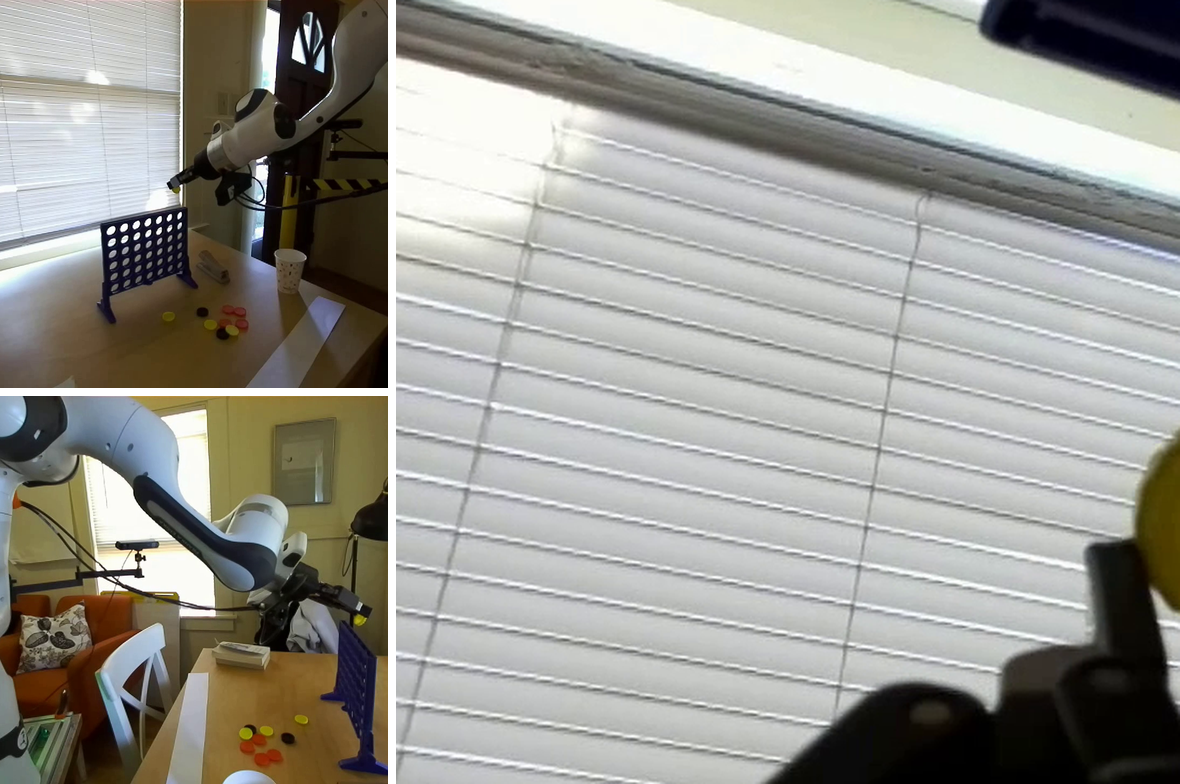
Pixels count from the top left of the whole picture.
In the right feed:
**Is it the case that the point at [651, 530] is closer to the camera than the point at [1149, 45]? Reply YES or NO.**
NO

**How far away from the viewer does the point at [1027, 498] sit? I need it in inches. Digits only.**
25.5

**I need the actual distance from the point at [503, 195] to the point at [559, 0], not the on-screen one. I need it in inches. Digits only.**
5.1

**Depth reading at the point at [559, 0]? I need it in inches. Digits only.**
28.2

